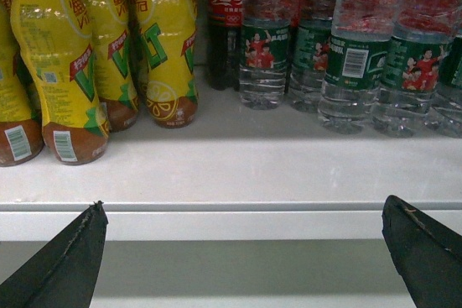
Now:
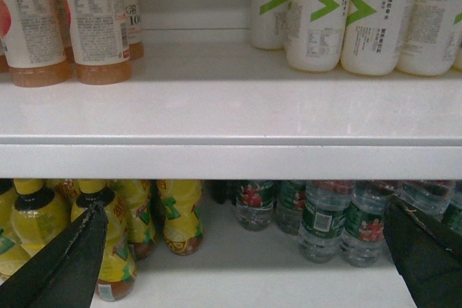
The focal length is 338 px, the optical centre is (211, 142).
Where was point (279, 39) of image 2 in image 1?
out of view
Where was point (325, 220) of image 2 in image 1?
[359, 58]
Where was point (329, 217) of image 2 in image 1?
[365, 53]
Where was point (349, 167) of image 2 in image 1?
out of view
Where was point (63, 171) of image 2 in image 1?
out of view
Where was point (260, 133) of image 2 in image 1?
out of view
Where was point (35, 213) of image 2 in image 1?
out of view
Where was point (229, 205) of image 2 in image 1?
[230, 90]
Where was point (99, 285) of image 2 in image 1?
[54, 133]
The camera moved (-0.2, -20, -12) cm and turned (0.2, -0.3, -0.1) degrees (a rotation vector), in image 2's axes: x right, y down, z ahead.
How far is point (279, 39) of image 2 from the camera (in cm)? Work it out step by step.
In image 1: out of view, so can't triangulate
Depth by eye: about 49.5 cm
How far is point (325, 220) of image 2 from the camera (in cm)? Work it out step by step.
In image 1: (359, 58)
Lens distortion: small
Corrected for the turn = (359, 58) rotated by (-0.2, 0.3, 0.1) degrees = (361, 59)
Shift in y = 59 - 220 = -161 px
Pixels from centre = 59 - 142 = -83 px
Depth = (focal length * move down - pixels from centre * move ahead) / shift = (338 * (-20) - (-83) * (-12)) / (-161) = (-6760 - 996) / (-161) = -7756 / (-161) = 48.2 cm
